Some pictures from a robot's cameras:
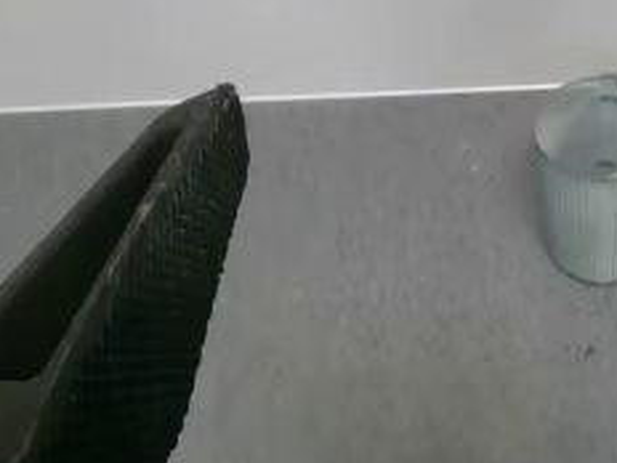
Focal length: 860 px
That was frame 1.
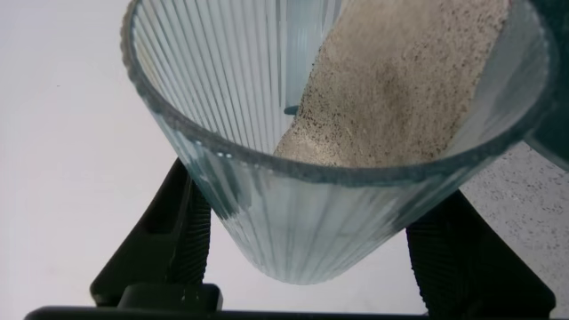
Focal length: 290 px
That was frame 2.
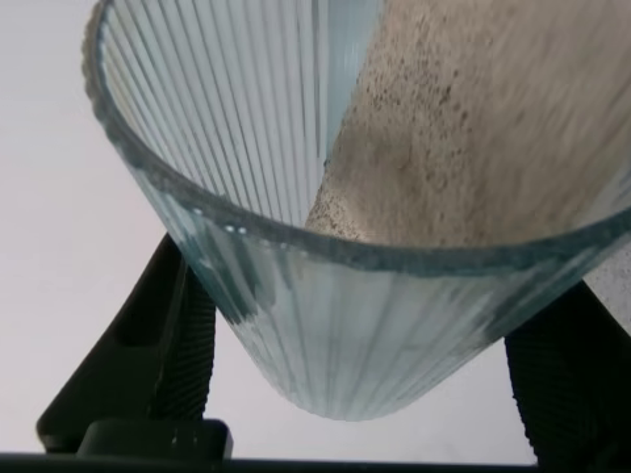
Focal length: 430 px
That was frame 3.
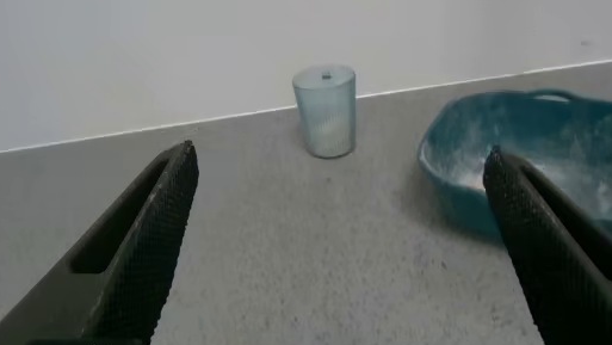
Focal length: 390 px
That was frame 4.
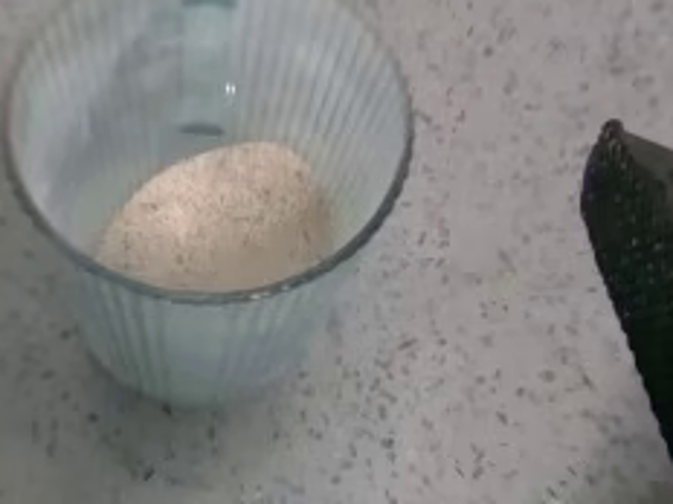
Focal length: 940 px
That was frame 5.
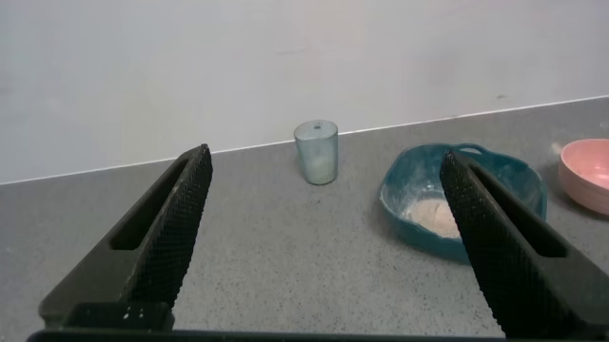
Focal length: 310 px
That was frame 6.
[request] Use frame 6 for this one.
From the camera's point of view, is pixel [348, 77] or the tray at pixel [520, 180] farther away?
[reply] Pixel [348, 77].
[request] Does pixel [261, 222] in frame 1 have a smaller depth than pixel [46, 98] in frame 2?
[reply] Nope.
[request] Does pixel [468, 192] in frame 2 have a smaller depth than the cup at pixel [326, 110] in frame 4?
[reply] Yep.
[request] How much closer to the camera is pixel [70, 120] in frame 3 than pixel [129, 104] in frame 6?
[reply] 37.1 centimeters.
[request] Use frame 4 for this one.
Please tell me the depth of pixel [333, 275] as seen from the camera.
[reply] 37.5 centimeters.
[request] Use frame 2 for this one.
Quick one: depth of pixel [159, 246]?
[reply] 7.3 centimeters.
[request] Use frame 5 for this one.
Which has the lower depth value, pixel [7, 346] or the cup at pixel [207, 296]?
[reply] The cup at pixel [207, 296].
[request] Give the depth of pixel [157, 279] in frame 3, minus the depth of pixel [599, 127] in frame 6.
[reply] -55.0 centimeters.
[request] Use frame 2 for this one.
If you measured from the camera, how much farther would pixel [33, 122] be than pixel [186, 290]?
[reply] 28.7 centimeters.
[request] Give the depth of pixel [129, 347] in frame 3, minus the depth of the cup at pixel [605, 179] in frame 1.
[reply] -36.1 centimeters.
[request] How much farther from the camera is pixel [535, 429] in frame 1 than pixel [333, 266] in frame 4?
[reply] 9.2 centimeters.
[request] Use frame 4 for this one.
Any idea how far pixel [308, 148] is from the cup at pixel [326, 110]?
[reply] 8.2 centimeters.
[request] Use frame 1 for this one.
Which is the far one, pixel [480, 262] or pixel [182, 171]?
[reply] Pixel [480, 262].
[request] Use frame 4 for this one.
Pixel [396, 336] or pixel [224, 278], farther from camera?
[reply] Pixel [224, 278].
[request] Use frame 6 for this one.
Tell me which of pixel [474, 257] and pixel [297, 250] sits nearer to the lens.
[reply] Pixel [474, 257].
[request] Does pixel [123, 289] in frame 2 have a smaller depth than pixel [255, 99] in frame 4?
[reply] Yep.
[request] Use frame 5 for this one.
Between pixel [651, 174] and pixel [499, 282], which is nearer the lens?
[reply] Pixel [651, 174].
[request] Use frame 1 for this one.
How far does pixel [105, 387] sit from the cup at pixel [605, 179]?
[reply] 39.3 centimeters.
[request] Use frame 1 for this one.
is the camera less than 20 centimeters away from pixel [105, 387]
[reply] Yep.
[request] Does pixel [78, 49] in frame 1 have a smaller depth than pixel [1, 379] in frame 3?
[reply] Nope.
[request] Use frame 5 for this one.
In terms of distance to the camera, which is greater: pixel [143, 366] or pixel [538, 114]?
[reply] Pixel [538, 114].
